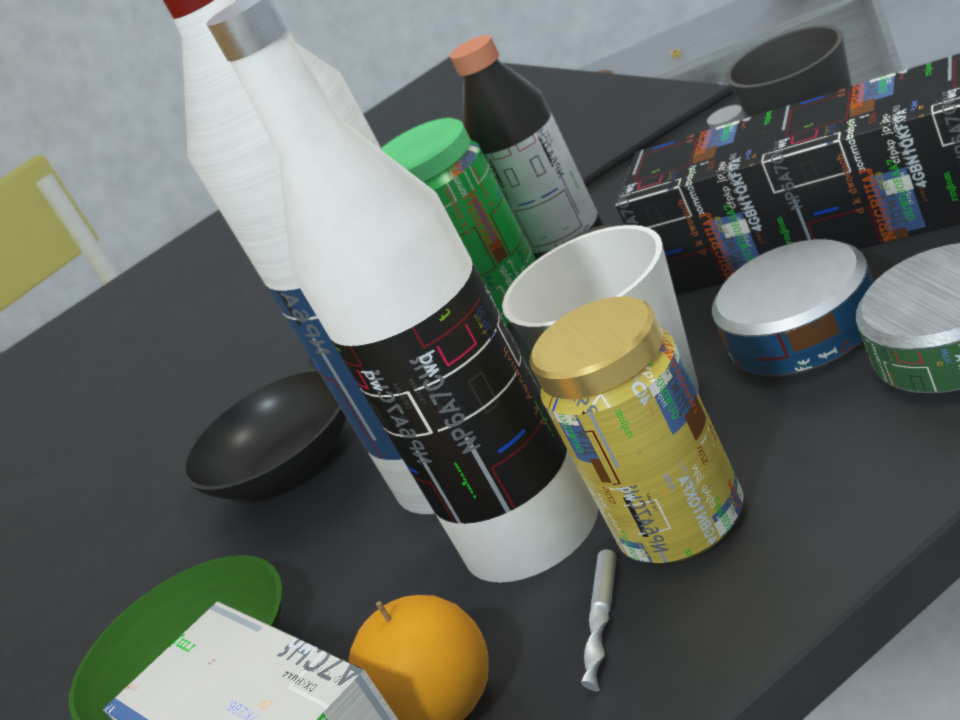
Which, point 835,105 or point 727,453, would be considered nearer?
point 727,453

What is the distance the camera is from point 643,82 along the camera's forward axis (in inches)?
46.66

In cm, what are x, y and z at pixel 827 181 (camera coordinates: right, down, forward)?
(19.6, -10.0, 78.6)

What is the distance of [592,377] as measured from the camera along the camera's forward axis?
1.958 feet

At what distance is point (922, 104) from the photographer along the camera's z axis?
760 mm

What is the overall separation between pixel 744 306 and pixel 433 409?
196mm

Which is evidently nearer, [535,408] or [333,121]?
[333,121]

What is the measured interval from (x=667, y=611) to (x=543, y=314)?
0.670 ft

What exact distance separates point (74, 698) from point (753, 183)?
0.47 metres

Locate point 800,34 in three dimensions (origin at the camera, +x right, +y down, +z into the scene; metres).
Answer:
(0.208, -0.211, 0.907)

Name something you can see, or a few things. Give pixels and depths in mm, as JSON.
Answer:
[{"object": "jar", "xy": [637, 430], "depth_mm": 607}]

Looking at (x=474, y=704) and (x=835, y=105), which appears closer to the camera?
(x=474, y=704)

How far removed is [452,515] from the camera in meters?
0.68

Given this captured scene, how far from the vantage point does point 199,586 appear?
790 millimetres

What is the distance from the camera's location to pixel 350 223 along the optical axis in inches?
23.85

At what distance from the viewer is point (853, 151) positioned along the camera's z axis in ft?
2.53

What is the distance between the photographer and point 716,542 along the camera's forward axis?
644mm

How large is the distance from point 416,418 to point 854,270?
0.808 ft
